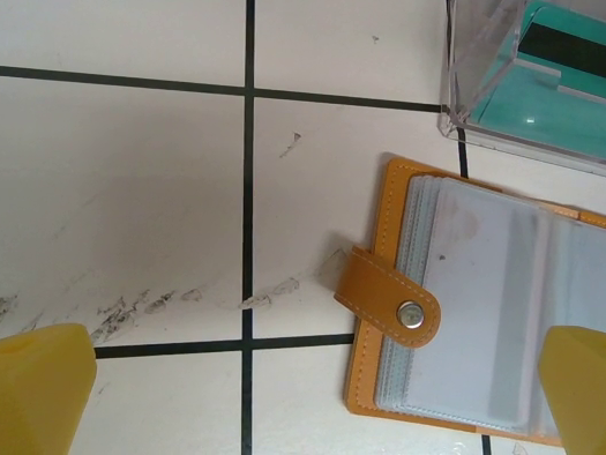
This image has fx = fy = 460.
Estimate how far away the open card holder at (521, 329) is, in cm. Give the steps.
Physical span ~ 10.1 cm
Edge pixels: (472, 431), (537, 201)
Apparent span = sqrt((537 - 472)**2 + (431 - 201)**2) = 239 px
Distance from the camera = focal length * physical span / apparent span = 460 * 10.1 / 239 = 19.4 cm
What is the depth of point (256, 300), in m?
0.174
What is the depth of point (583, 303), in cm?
20.5
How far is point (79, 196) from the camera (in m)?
0.164
